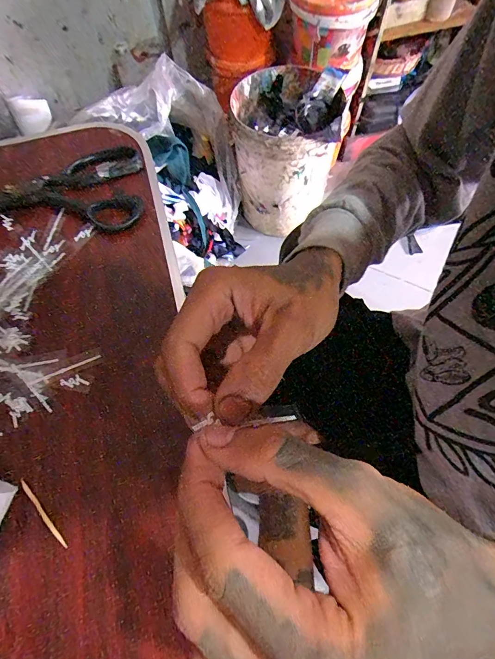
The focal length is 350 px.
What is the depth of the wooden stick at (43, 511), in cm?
24.4
